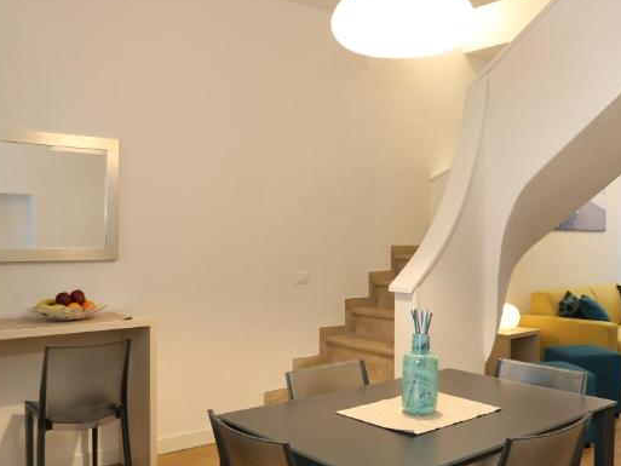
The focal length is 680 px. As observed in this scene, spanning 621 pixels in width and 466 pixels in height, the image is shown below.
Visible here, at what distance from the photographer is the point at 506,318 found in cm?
494

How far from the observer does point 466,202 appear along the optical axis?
4.10 metres

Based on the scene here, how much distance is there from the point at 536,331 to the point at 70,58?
3.71 m

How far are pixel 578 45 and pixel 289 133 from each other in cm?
190

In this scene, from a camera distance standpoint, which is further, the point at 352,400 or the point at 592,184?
the point at 592,184

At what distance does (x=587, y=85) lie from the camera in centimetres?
369

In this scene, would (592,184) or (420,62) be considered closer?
(592,184)

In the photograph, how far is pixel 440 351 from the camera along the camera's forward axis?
12.7ft

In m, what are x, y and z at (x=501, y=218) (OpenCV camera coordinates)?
(1.20, -0.09, 4.16)

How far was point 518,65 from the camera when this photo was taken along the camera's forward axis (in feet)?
13.4

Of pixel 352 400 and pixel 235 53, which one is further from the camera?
pixel 235 53

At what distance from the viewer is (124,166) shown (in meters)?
3.98

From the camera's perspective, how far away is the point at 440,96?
18.4ft

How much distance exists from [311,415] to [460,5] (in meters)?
1.36

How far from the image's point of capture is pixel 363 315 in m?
4.72

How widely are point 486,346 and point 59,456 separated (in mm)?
2605

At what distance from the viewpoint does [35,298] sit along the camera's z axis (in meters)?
3.70

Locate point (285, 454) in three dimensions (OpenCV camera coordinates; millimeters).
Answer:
(-62, 565, 1710)

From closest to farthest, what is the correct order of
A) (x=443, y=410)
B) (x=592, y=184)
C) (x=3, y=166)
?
1. (x=443, y=410)
2. (x=3, y=166)
3. (x=592, y=184)

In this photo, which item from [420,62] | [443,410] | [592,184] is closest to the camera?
[443,410]

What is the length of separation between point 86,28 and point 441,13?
2.57 m

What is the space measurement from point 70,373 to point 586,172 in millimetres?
3183

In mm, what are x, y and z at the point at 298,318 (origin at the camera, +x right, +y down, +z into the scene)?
(-77, 598, 4675)
